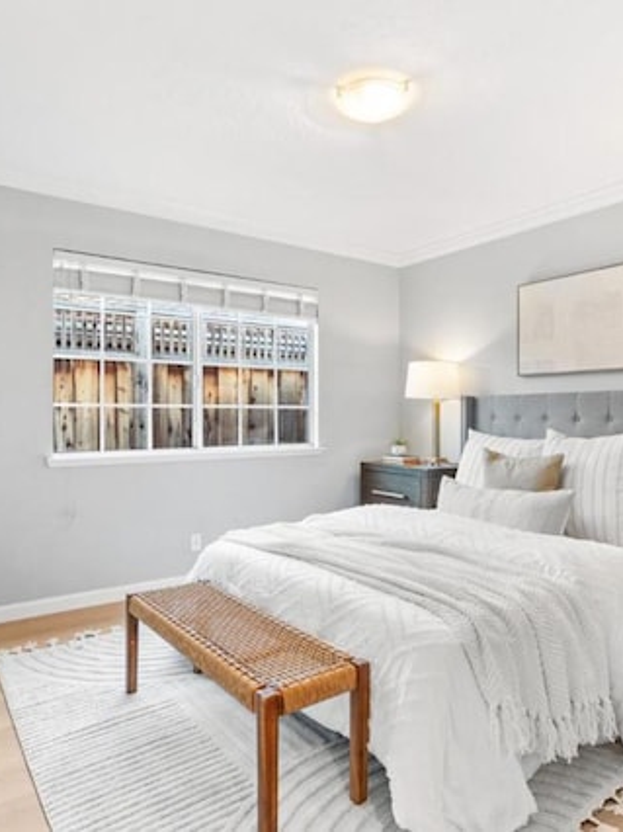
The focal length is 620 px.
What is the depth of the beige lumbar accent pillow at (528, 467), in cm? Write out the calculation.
Edge pixels: (484, 467), (563, 472)
True size ≈ 39.6 cm
Size in pixels = √((563 - 484)² + (472 - 467)²) = 79 px
Distance = focal length × true size / size in pixels = 620 × 39.6 / 79 = 310.8 cm
